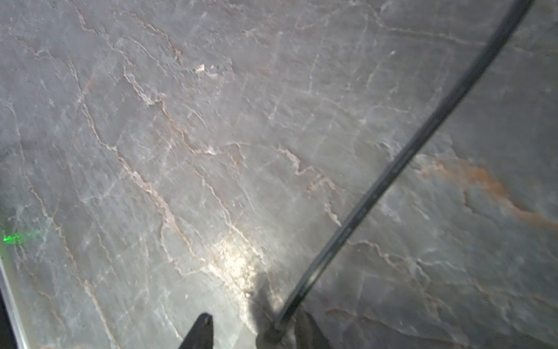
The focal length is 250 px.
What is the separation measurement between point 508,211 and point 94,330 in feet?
0.670

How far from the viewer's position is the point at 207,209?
4.90 inches

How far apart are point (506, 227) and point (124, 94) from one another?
193 millimetres

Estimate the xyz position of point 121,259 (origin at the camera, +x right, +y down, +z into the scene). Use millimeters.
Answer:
(-92, 46, 136)

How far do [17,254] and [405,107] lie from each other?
0.259 m

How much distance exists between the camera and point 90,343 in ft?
0.444

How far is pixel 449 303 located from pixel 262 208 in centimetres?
7.6

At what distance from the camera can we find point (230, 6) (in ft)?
0.443

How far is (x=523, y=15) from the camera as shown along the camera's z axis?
9.9cm

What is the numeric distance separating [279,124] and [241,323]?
0.088 meters

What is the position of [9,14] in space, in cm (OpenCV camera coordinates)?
(-23.3, -12.9, 19.9)

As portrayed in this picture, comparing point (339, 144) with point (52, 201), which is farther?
point (52, 201)

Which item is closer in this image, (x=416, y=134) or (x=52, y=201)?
(x=416, y=134)

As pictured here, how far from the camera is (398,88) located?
0.353 feet

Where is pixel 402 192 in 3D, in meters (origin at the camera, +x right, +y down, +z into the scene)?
(0.047, 0.007, 0.102)

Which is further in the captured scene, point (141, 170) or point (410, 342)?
point (141, 170)

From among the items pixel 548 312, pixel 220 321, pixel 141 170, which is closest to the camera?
pixel 548 312

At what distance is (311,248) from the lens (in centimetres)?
10.8

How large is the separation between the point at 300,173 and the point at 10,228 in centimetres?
22.2

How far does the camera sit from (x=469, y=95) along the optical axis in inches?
3.96

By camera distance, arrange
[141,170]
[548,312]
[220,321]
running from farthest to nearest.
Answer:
1. [141,170]
2. [220,321]
3. [548,312]

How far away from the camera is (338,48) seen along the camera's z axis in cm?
11.6

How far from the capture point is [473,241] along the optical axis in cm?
9.5
